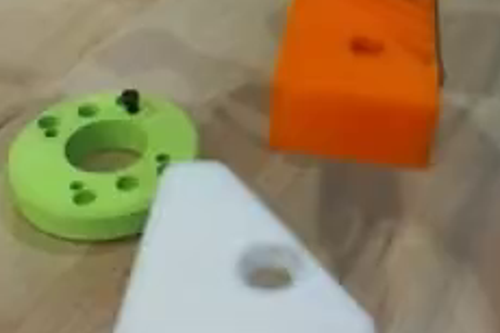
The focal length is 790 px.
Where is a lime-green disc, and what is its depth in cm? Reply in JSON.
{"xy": [92, 155], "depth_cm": 39.4}
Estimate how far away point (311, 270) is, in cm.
13.4
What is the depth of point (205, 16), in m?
0.512
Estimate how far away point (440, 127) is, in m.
0.444
